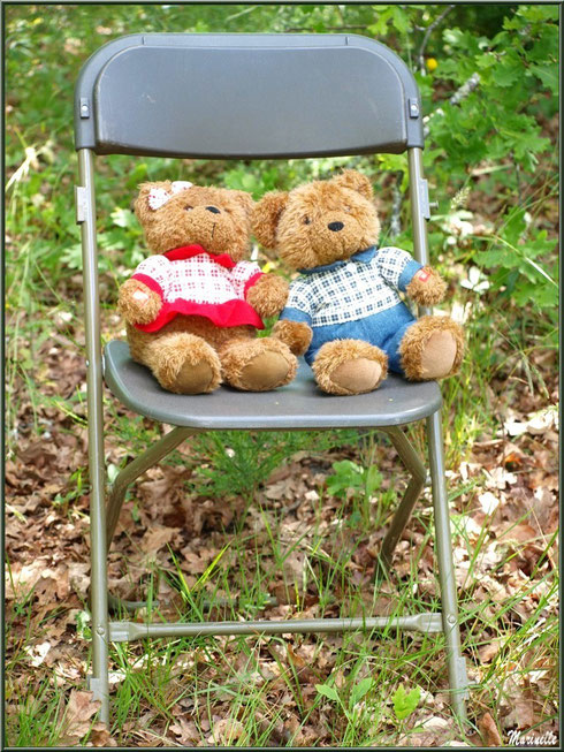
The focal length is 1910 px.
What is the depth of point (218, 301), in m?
2.277
